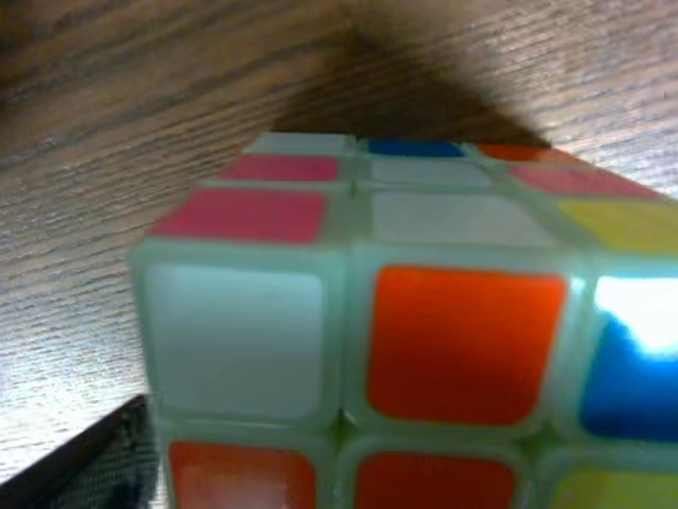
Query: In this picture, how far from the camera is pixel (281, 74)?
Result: Its depth is about 8.4 centimetres.
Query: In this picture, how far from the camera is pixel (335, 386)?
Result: Its depth is about 4.2 centimetres.
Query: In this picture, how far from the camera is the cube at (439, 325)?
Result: Its depth is about 3.9 centimetres.
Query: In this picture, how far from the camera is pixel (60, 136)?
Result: Its depth is about 9.0 centimetres.
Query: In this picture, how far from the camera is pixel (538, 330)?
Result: Its depth is about 4.0 centimetres.
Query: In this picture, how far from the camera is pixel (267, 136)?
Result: Its depth is about 8.5 centimetres.
